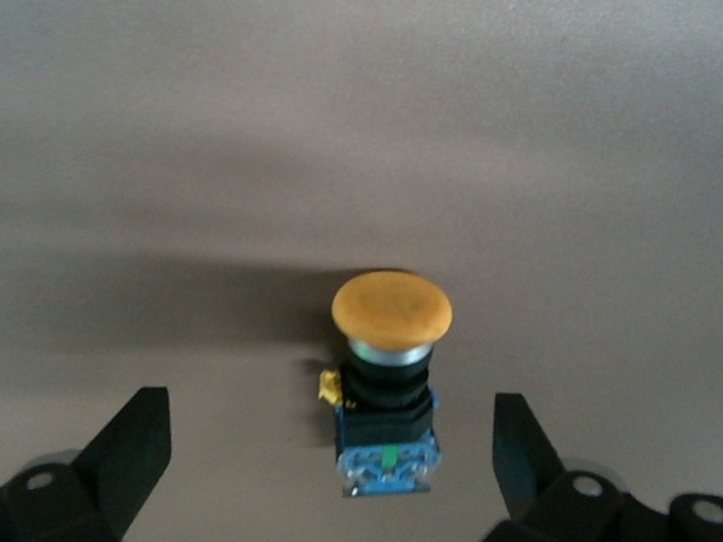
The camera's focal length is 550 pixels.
How far must I translate sideways so my jaws align with the button seen at (387, 417)? The lateral shift required before the jaws line up with the button seen at (387, 417) is 1.7 cm right.
Tool tip moves 2.5 cm along its heading. Still short of the button seen at (387, 417) afterwards? Answer yes or no. no
